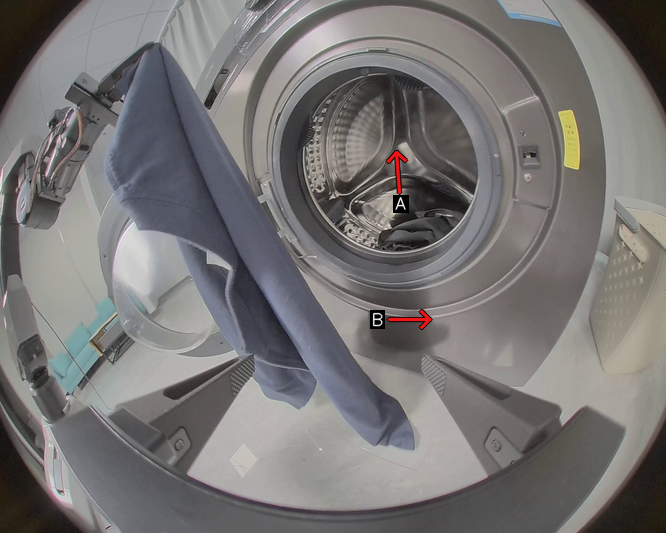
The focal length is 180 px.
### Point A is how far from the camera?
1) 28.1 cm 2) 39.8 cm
2

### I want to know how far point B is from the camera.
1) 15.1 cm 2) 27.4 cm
2

